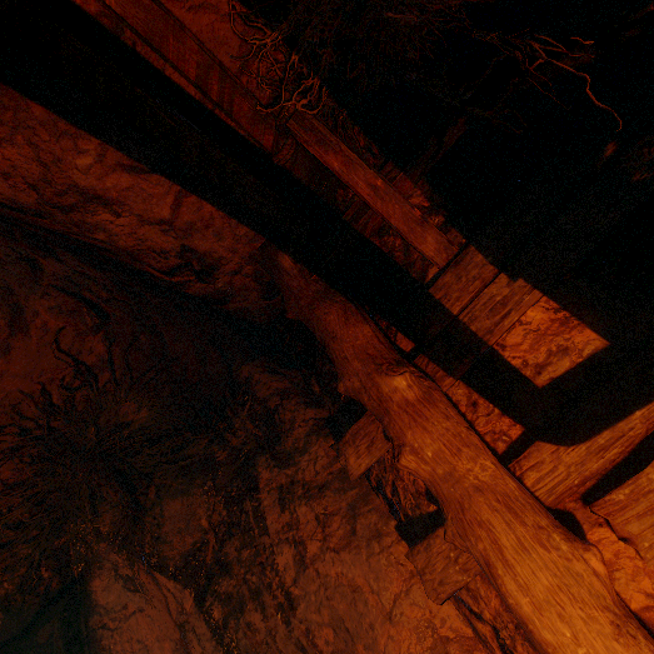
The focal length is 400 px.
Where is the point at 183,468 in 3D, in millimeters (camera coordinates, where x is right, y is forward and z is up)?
(-1209, 3357, -1180)

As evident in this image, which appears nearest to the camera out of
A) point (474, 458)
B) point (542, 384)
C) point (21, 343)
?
point (474, 458)

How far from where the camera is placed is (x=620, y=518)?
1640 millimetres

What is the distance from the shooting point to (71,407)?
2.78 metres

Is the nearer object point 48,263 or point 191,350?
point 48,263

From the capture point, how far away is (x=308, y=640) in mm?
2535

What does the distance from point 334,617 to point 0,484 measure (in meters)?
2.35

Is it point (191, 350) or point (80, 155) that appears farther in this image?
point (191, 350)

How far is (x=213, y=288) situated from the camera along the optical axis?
3047 mm

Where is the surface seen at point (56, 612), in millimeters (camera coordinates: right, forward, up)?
(-2234, 3310, -2349)

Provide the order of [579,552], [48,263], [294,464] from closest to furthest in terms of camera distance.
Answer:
1. [579,552]
2. [48,263]
3. [294,464]

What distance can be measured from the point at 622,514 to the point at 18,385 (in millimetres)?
3276

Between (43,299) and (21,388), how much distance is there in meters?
0.58

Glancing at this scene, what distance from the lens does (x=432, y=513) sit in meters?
2.23

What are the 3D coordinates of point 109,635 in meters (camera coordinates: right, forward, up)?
(-1.81, 3.34, -2.56)

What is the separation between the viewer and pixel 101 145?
6.90ft

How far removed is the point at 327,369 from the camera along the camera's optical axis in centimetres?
325

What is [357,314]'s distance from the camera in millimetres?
2372

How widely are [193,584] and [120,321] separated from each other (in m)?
2.05

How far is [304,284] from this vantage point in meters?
2.61

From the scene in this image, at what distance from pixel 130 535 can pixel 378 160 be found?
9.60 feet

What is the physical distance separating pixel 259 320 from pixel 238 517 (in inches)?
63.1

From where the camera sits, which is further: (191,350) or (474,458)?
(191,350)
